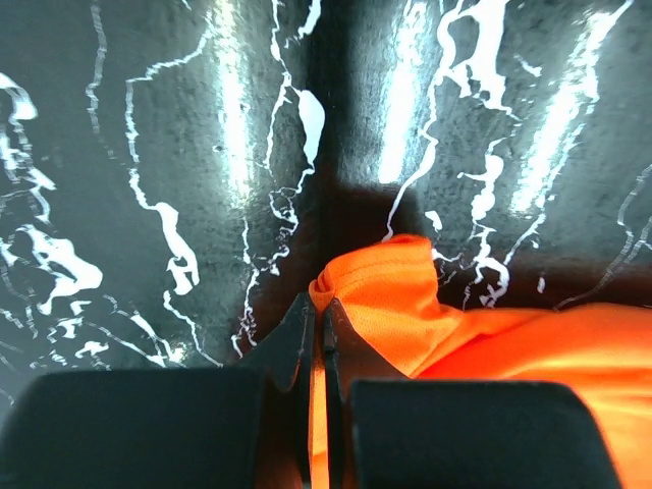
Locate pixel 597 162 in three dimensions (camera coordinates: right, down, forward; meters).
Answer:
(0.101, -0.032, 0.147)

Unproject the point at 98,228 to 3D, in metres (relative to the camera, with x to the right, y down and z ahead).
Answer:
(-0.096, -0.008, 0.166)

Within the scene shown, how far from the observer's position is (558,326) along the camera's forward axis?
176mm

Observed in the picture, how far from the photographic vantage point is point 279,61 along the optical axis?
0.408ft

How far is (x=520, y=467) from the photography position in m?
0.031

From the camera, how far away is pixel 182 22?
0.117 meters

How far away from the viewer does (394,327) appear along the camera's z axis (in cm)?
15.3

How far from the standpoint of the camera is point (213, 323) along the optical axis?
0.674ft

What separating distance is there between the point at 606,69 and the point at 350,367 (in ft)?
0.411

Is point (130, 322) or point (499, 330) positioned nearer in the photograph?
point (499, 330)

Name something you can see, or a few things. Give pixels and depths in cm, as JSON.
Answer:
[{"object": "orange t-shirt", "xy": [489, 336], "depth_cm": 17.8}]

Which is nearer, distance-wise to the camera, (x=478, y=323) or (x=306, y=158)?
(x=306, y=158)

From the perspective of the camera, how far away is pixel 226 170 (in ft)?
0.488

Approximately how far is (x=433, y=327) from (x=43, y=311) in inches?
7.50

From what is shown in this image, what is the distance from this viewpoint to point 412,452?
0.031 metres

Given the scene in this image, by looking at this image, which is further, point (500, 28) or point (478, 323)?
point (478, 323)

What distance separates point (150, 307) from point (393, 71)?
15.6 centimetres

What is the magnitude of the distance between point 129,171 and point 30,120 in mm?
35
